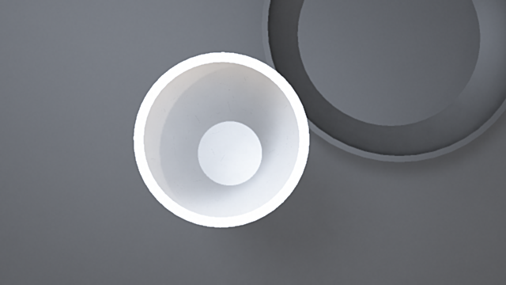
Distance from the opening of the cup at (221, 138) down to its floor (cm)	10.4 centimetres
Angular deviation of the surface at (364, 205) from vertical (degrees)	90 deg
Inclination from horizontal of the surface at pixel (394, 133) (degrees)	32 deg
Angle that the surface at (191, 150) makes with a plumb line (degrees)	10 deg
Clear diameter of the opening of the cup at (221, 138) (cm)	6.7 centimetres
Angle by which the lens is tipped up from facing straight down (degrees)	5 deg
